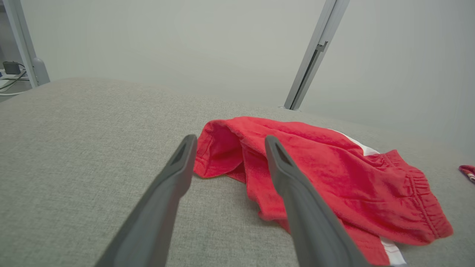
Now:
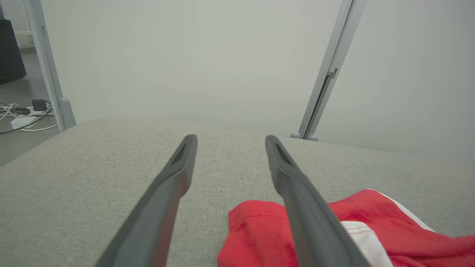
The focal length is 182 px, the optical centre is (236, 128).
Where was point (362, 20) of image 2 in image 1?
out of view
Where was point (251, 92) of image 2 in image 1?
[239, 61]
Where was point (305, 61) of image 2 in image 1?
[296, 31]
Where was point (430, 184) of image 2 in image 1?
[402, 153]
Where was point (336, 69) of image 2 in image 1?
[326, 42]
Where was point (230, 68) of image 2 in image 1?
[217, 34]
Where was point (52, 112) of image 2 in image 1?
[26, 76]
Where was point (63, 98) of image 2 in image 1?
[36, 58]
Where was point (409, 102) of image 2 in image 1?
[393, 81]
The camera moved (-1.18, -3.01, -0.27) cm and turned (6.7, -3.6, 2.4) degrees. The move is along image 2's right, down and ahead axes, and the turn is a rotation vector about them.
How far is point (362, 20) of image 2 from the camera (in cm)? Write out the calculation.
Match in image 1: out of view, so can't triangulate
Depth by eye ≈ 54.0 cm
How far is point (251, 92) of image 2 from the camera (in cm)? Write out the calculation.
Match in image 1: (239, 61)
Lens distortion: small
Corrected for the turn = (239, 61) rotated by (-6.7, 3.6, -2.4) degrees = (248, 84)
Parallax in y = 84 − 92 = -8 px, too small to triangulate
Depth by eye ≈ 66.1 cm
